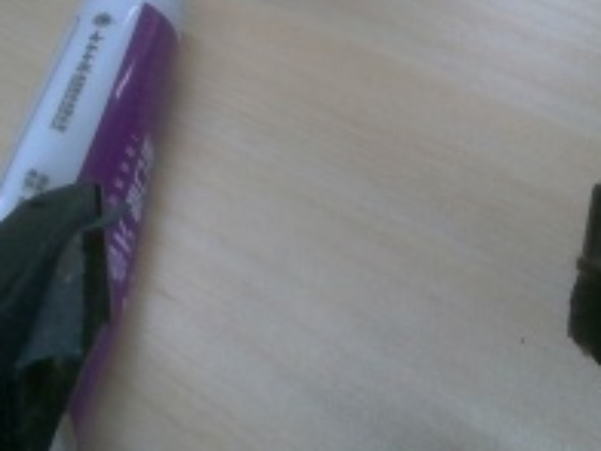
The z-distance from the camera to the spot at (286, 148) is 18 cm.
For the spot at (283, 133) versus the spot at (559, 348), the deeper object is the spot at (283, 133).
The distance between the lens and the spot at (311, 213) is 17 cm.
